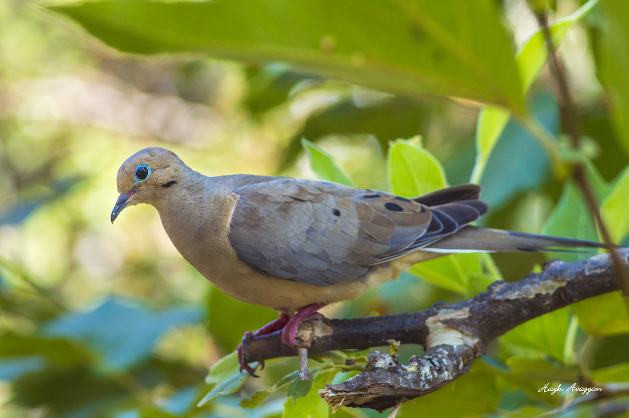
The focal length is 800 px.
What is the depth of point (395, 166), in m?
0.479
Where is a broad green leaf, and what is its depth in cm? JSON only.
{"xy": [123, 333], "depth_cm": 67.4}
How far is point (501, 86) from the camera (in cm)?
36.7
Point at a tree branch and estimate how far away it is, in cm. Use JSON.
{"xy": [441, 333], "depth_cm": 41.9}
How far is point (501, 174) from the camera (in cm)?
65.9
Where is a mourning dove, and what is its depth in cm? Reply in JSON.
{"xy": [307, 234], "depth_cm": 49.4}
